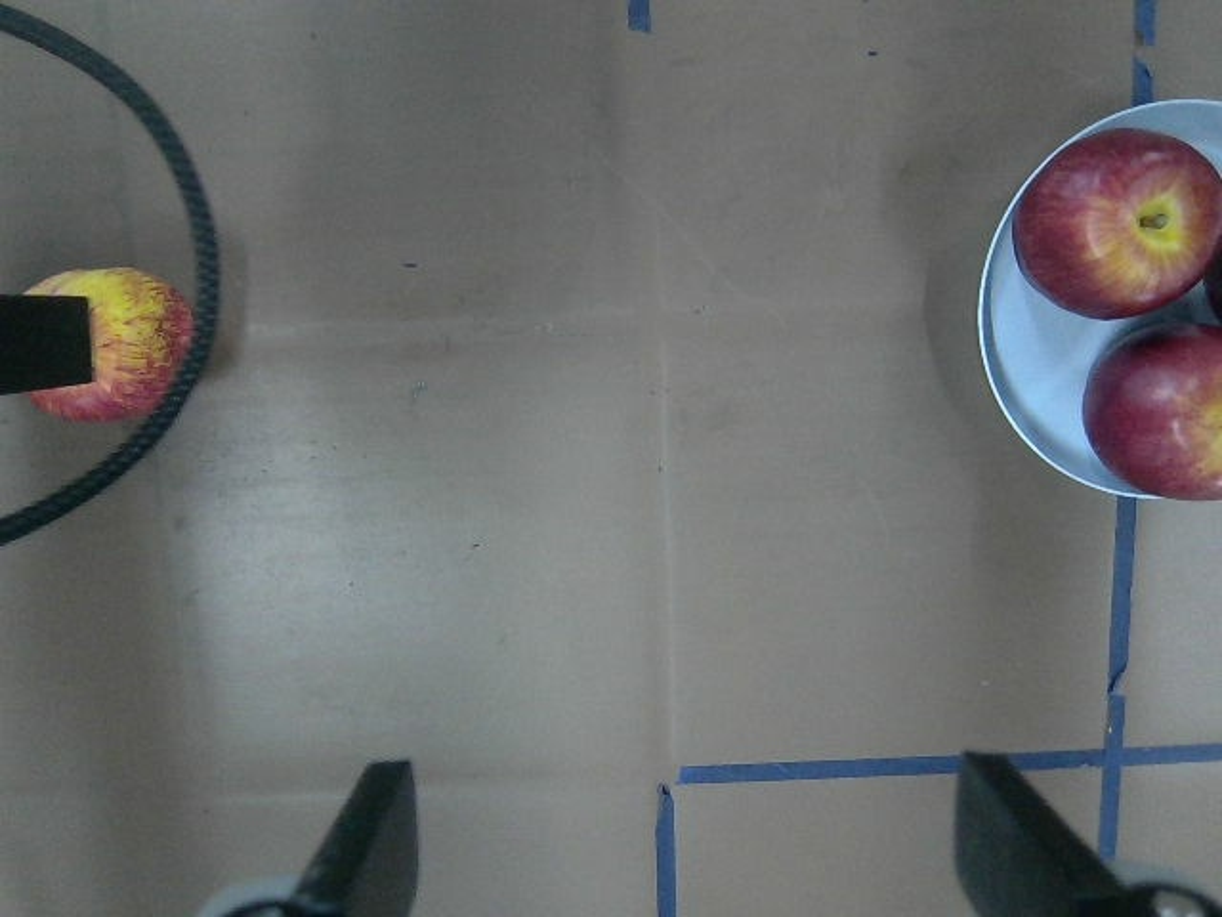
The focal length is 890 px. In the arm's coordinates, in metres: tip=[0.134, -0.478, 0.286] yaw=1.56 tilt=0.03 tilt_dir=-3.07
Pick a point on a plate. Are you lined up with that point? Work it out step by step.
Plate: at (1041, 348)
Going straight down, the gripper lands at: (642, 525)
Gap right in the picture ≈ 0.193 m
Gap up in the picture ≈ 0.084 m
Picture right, in the arm's axes = (cos(yaw), sin(yaw)) = (cos(1.56), sin(1.56)) = (0.011, 1.000)
Picture up, in the arm's axes = (-sin(yaw), cos(yaw)) = (-1.000, 0.011)
Move = gap right × picture right + gap up × picture up = 0.193 × (0.011, 1.000) + 0.084 × (-1.000, 0.011) = (-0.082, 0.194) m
Target = tip + move = (0.134, -0.478) + (-0.082, 0.194) = (0.052, -0.284) m
Distance to move = √((-0.082)² + 0.194²) = 0.211 m
Lined up (within 0.02 m)? 0.211 ≥ 0.02, so no
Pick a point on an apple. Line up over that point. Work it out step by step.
Apple: at (1117, 220)
Going straight down, the gripper lands at: (642, 525)
Gap right in the picture ≈ 0.191 m
Gap up in the picture ≈ 0.132 m
Picture right, in the arm's axes = (cos(yaw), sin(yaw)) = (cos(1.56), sin(1.56)) = (0.011, 1.000)
Picture up, in the arm's axes = (-sin(yaw), cos(yaw)) = (-1.000, 0.011)
Move = gap right × picture right + gap up × picture up = 0.191 × (0.011, 1.000) + 0.132 × (-1.000, 0.011) = (-0.130, 0.192) m
Target = tip + move = (0.134, -0.478) + (-0.130, 0.192) = (0.004, -0.286) m
Distance to move = √((-0.130)² + 0.192²) = 0.232 m
Lined up already (within 0.02 m)? 0.232 ≥ 0.02, so no
